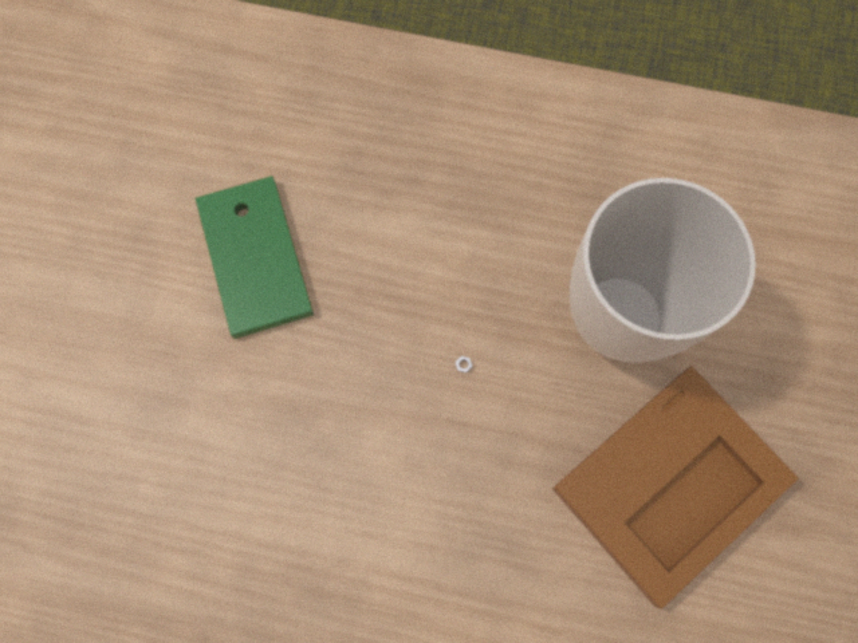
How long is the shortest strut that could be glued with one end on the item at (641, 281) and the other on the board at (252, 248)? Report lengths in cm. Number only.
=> 17.2
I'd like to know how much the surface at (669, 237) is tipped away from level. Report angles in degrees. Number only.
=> 83
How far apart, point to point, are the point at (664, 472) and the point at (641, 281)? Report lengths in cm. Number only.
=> 13.0
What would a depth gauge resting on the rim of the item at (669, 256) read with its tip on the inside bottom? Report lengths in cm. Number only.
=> 12.1
